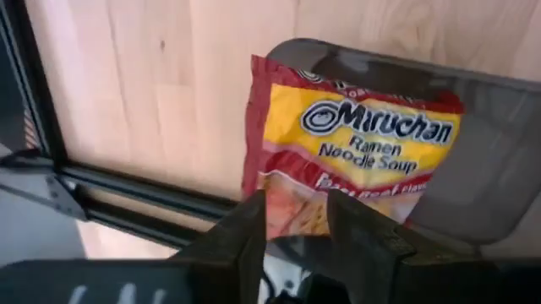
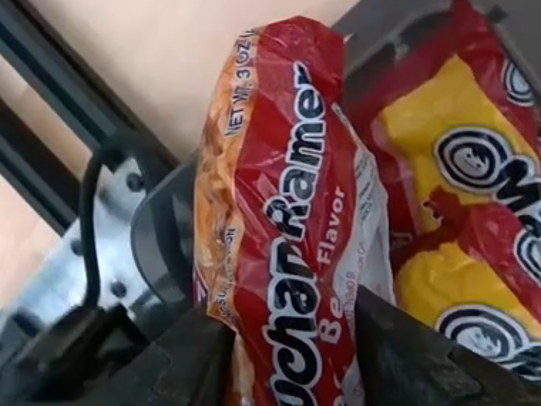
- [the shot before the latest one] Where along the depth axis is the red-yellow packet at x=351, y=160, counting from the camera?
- 0.144 metres.
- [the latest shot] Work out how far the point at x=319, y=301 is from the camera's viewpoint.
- 0.083 metres.
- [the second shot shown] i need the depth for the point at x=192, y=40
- 0.204 metres.
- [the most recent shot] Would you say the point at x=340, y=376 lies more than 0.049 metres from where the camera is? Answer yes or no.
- Yes.
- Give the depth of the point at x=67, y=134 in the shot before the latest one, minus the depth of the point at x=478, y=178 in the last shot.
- 0.194 metres.
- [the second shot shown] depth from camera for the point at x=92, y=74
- 0.219 metres.
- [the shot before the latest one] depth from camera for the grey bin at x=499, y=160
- 0.190 metres.
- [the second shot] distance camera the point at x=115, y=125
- 0.211 metres.
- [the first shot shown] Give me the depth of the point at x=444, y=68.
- 0.182 metres.
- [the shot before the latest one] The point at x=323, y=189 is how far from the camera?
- 0.152 metres.
